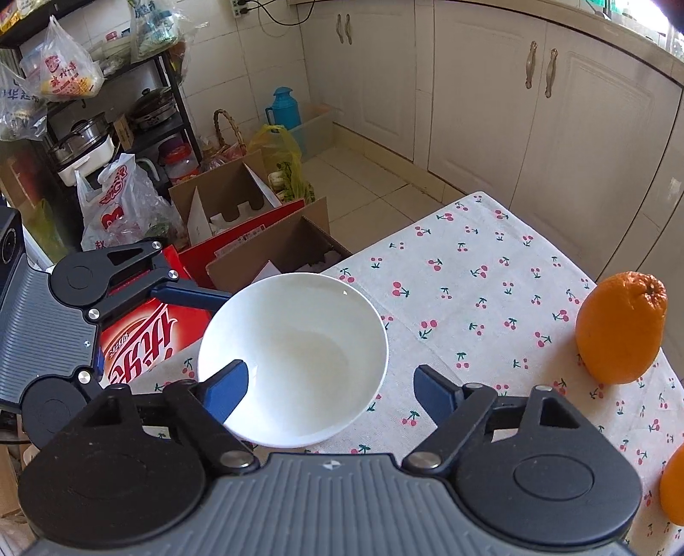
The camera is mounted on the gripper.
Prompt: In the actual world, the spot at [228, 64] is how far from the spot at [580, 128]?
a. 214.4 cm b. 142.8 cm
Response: b.

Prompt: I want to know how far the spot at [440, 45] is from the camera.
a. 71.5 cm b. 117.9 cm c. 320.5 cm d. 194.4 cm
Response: a.

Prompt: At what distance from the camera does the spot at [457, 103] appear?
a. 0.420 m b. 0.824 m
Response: b.

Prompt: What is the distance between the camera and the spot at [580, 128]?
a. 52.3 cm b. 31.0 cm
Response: a.

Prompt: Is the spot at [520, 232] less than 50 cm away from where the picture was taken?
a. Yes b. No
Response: a.

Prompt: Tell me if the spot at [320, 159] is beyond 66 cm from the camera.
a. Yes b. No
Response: a.

